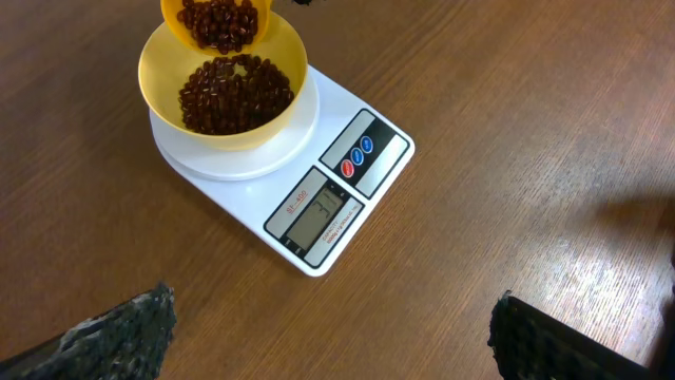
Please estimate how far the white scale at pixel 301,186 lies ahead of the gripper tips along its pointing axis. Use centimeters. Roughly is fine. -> Something like 19 cm.
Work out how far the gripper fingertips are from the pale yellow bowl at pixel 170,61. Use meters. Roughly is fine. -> It measures 0.25 m.
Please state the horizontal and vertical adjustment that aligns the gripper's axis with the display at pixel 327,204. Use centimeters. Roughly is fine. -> It's 1 cm left and 6 cm down.
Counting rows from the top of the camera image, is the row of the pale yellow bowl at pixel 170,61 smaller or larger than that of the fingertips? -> The row number is smaller for the pale yellow bowl at pixel 170,61.
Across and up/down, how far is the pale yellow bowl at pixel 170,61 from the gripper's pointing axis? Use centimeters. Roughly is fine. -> It's 13 cm left and 5 cm up.
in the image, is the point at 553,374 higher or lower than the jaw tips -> The point at 553,374 is lower in the image.
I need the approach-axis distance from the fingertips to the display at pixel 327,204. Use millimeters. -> About 182 mm along the axis.
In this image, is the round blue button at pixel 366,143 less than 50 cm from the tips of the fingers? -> Yes.
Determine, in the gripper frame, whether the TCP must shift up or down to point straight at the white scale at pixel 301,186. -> Go down.
